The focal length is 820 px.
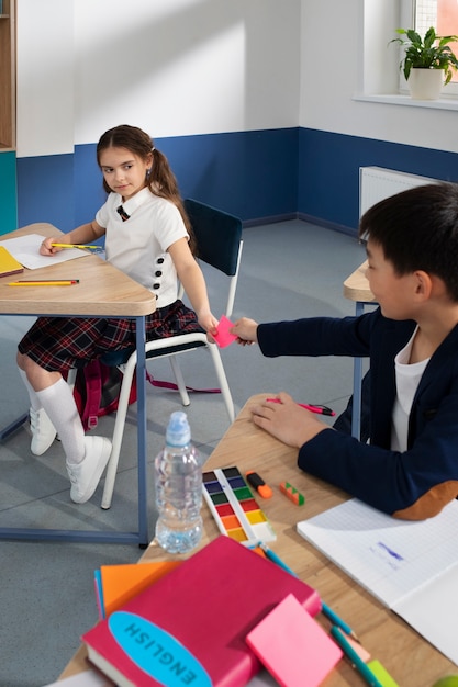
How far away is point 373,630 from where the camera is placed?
0.91 m

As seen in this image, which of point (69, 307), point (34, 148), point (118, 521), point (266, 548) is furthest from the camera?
point (34, 148)

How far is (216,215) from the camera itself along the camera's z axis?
2480 millimetres

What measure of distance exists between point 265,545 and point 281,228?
464 cm

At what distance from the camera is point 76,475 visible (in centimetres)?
232

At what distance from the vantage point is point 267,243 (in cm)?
518

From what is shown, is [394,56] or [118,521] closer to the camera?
[118,521]

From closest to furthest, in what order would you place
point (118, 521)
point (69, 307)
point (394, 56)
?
point (69, 307)
point (118, 521)
point (394, 56)

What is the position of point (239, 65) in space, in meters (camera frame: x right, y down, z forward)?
(0.07, -1.74, 5.13)

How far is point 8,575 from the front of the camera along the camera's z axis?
2.07 metres

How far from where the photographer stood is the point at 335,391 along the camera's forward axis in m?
3.14

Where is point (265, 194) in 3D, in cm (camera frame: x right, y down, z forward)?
(25, -101, 558)

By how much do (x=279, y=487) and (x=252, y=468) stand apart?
0.07 metres

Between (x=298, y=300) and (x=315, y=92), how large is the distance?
1.95 metres

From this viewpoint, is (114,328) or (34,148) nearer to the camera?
(114,328)

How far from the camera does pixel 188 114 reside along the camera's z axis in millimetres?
5004

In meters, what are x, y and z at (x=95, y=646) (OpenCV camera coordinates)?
(-0.14, 0.31, 0.83)

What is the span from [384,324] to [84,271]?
1.02 m

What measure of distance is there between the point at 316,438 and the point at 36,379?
1189mm

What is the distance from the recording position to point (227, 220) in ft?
7.98

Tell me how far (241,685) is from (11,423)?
7.14 feet

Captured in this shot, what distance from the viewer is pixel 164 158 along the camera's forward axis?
2422 mm

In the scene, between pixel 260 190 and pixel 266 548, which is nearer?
pixel 266 548
